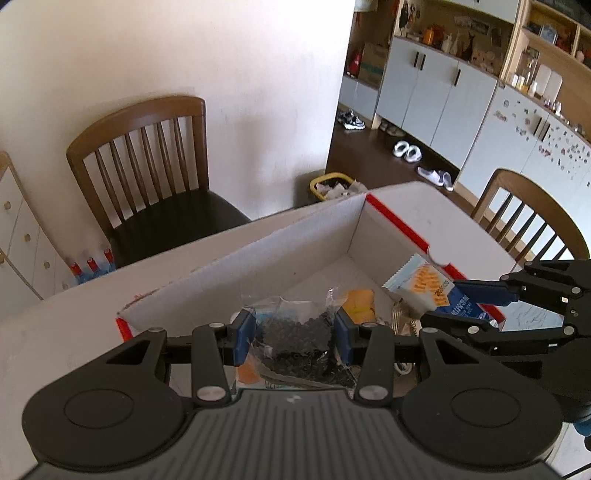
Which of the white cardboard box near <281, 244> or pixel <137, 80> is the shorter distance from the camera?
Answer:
The white cardboard box near <281, 244>
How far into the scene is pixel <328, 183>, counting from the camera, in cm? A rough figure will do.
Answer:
134 cm
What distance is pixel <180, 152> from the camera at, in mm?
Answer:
838 mm
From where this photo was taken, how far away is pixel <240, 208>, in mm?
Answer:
1254 mm
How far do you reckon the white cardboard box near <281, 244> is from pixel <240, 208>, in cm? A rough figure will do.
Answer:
104 cm
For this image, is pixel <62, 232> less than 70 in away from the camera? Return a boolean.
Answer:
True
